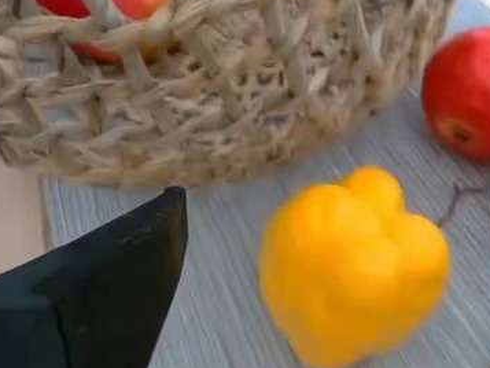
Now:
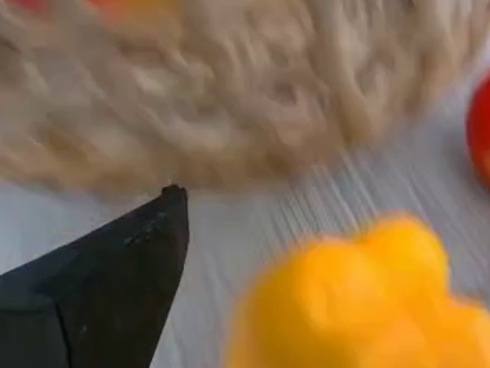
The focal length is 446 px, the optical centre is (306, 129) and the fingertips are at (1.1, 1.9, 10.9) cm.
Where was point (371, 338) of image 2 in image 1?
[352, 240]
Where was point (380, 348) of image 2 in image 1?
[358, 245]
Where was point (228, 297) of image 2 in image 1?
[253, 240]
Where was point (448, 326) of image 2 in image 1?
[403, 231]
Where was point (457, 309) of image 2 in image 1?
[410, 219]
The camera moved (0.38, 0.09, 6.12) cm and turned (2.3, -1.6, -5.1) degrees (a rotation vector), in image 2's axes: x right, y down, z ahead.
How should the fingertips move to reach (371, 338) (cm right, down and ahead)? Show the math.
In image 1: (352, 240)
Lens distortion: small
Corrected for the turn = (352, 240) rotated by (-2.3, 1.6, 5.1) degrees = (354, 264)
Parallax in y = 264 - 338 = -74 px
Pixels from centre = 264 - 129 = 135 px
Depth = (focal length × move down - pixels from centre × move ahead) / parallax = (446 × 0.09 - 135 × 6.12) / (-74) = (40.14 - 826.2) / (-74) = -786.06 / (-74) = 10.6 cm
Right of the camera = (x - centre x) × depth / focal length = (371 - 306) × 10.6 / 446 = 1.5 cm
Down from the camera = (y - centre y) × depth / focal length = (338 - 129) × 10.6 / 446 = 5.0 cm
Offset = (right, down, depth) - fingertips = (1.5, 5.0, 10.6) - (1.1, 1.9, 10.9) = (0.4, 3.1, -0.3) cm
If I closed now, would that point be between the fingertips? no
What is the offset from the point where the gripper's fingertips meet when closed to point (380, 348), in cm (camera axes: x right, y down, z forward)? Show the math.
In image 1: (358, 245)
Lens distortion: small
Corrected for the turn = (358, 245) rotated by (-2.3, 1.6, 5.1) degrees = (360, 270)
Parallax in y = 270 - 348 = -78 px
Pixels from centre = 270 - 129 = 141 px
Depth = (focal length × move down - pixels from centre × move ahead) / parallax = (446 × 0.09 - 141 × 6.12) / (-78) = (40.14 - 862.92) / (-78) = -822.78 / (-78) = 10.5 cm
Right of the camera = (x - centre x) × depth / focal length = (380 - 306) × 10.5 / 446 = 1.7 cm
Down from the camera = (y - centre y) × depth / focal length = (348 - 129) × 10.5 / 446 = 5.2 cm
Offset = (right, down, depth) - fingertips = (1.7, 5.2, 10.5) - (1.1, 1.9, 10.9) = (0.6, 3.3, -0.4) cm
If I closed now, would that point be between the fingertips? no
